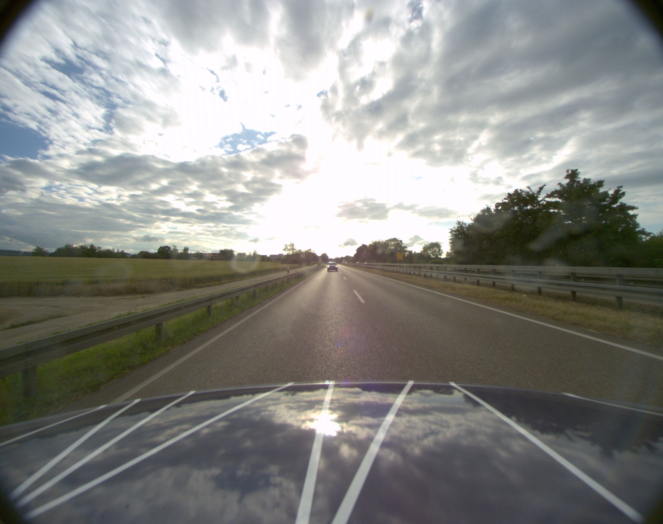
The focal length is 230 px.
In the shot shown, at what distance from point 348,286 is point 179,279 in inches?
611

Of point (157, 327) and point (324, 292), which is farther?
point (324, 292)

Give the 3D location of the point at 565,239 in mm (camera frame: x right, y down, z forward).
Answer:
(20763, -2228, 20797)

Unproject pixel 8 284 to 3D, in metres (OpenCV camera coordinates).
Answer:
(-21.75, 1.36, 15.61)

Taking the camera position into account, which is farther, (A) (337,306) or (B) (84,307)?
(B) (84,307)

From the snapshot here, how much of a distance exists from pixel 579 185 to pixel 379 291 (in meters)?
20.9

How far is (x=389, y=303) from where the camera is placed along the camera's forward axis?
356 inches

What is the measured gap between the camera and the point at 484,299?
28.9 feet

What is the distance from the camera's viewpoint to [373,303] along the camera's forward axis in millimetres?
8998

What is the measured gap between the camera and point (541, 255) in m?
23.8

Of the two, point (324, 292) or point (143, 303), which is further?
point (143, 303)

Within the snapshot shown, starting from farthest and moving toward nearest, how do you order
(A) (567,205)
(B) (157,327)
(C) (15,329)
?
(A) (567,205)
(C) (15,329)
(B) (157,327)

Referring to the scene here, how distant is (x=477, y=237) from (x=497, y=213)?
387cm

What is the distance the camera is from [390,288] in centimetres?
1334

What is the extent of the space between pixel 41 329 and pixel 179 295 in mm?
8132

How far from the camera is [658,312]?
662cm

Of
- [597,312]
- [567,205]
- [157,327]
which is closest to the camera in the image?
[157,327]

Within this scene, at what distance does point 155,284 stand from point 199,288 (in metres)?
3.18

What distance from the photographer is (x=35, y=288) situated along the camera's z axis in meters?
16.0

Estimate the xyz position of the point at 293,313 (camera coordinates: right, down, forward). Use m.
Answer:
(-1.32, 1.62, 7.83)

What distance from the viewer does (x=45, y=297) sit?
50.4ft

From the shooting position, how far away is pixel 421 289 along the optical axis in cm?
1251

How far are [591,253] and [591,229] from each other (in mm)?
1949
